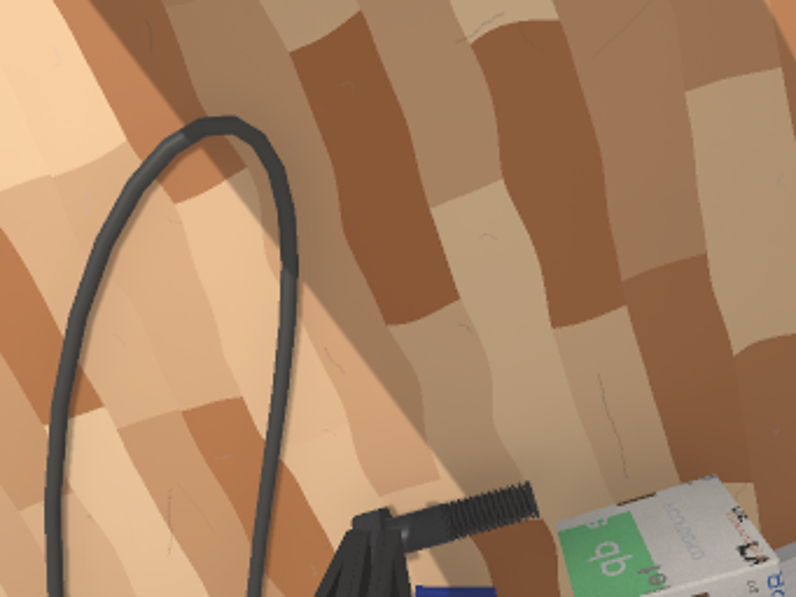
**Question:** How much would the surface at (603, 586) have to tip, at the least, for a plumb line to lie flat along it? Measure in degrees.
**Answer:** 0°

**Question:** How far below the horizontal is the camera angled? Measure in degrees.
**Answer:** 74°

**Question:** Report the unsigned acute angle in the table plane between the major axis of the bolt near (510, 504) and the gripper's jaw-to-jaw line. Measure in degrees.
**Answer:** 18°

